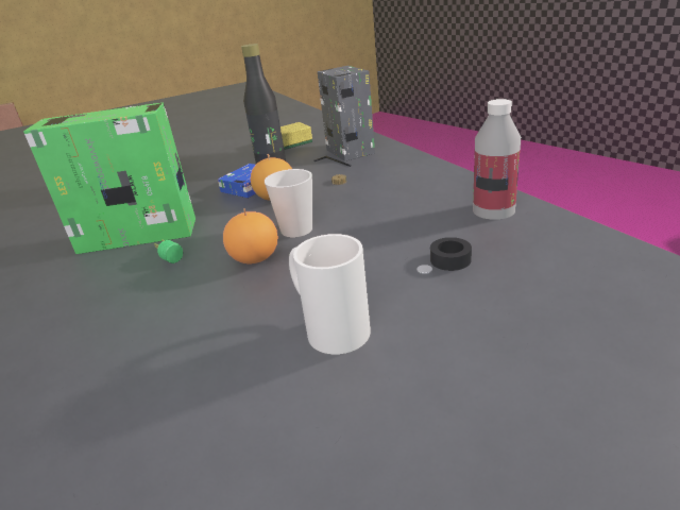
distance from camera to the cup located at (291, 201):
697 millimeters
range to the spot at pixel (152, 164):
710 millimeters
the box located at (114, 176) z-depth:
711 millimeters
